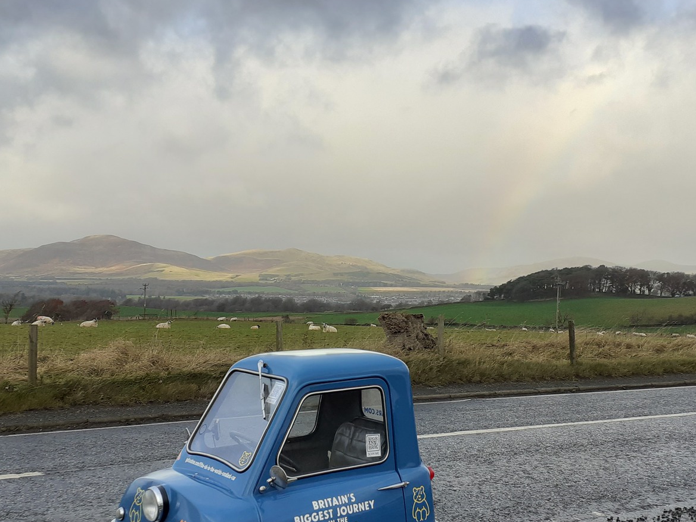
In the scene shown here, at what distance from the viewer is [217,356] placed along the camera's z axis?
1585 cm

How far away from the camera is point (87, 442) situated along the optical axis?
9899 mm

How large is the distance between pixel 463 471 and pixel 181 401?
23.1 ft

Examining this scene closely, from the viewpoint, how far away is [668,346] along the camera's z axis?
2545 centimetres

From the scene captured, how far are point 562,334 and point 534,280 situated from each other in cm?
5390

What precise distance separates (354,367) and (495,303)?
68681mm

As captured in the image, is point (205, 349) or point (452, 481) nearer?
point (452, 481)

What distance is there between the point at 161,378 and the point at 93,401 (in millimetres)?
1418

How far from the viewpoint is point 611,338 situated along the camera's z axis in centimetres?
2342

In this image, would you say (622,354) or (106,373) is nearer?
(106,373)

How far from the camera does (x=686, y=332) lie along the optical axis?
4490 centimetres

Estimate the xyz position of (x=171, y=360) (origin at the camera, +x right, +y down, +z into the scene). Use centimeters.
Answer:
(-378, 215, 1536)

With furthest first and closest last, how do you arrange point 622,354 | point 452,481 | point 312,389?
point 622,354
point 452,481
point 312,389

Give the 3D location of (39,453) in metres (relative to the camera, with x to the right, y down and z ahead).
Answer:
(-3.92, 2.46, 9.08)

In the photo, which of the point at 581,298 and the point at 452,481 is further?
the point at 581,298

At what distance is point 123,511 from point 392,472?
69.7 inches

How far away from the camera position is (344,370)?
463cm

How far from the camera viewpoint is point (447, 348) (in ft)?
63.3

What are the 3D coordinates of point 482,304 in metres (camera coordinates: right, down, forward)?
(13.29, 4.44, 71.44)

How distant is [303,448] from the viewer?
15.3 ft

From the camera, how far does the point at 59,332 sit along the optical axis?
146 feet

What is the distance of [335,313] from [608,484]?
56.5m

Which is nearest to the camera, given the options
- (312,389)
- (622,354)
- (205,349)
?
(312,389)
